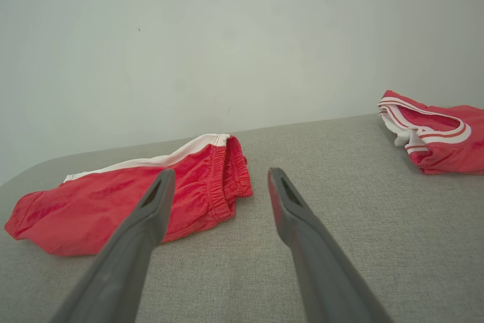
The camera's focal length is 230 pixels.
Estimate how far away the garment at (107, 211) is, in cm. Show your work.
Real size ~ 31.3 cm
Opposite edges: (16, 239), (247, 170)
Size in pixels = sqrt((247 - 16)**2 + (239 - 170)**2) = 241 px
Distance from the camera = focal length * real size / size in pixels = 230 * 31.3 / 241 = 29.9 cm
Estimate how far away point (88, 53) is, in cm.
63.5
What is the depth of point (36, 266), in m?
0.27
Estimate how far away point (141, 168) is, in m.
0.35
